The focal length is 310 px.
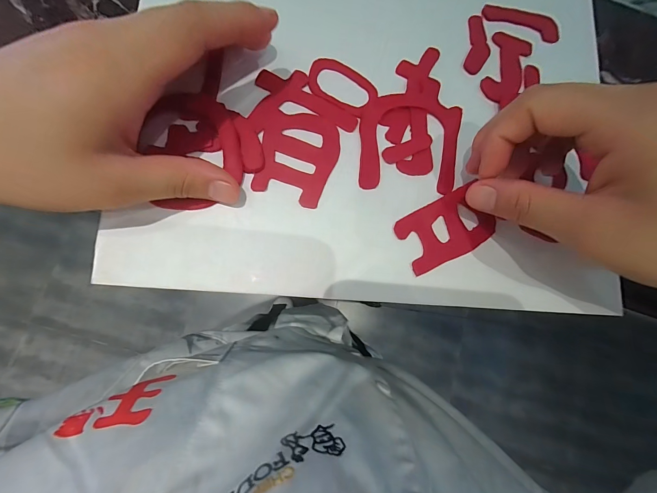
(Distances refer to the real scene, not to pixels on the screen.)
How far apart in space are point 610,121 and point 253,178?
0.528 feet

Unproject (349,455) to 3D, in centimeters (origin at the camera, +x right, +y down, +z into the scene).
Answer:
(1.1, 11.3, 16.6)

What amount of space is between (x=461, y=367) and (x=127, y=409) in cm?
143.5

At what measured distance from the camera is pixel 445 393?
1.35 metres

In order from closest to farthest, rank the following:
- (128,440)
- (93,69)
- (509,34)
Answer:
(93,69) → (128,440) → (509,34)

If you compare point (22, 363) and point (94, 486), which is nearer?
point (94, 486)

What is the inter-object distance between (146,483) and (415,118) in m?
0.24

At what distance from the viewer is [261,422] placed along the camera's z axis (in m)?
0.19

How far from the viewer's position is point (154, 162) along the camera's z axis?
0.14m

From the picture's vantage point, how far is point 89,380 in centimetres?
22.6

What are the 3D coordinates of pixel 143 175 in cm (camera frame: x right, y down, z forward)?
(-8.4, -3.2, 13.9)

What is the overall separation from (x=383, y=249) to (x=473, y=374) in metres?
1.40

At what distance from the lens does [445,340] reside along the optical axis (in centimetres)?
138.4

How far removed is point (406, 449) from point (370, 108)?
0.21 m

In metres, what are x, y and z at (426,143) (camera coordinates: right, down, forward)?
(0.060, -0.063, 0.188)

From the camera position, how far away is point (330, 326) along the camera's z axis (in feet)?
1.59

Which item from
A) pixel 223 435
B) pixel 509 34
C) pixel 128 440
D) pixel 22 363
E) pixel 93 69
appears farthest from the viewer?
pixel 22 363

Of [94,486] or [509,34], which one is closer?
[94,486]

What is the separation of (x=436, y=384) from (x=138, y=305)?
4.320ft

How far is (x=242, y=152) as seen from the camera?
174 mm

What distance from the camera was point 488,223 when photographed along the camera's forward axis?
185 mm

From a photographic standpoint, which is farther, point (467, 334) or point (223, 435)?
point (467, 334)

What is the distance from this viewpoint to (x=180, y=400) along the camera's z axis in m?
0.18
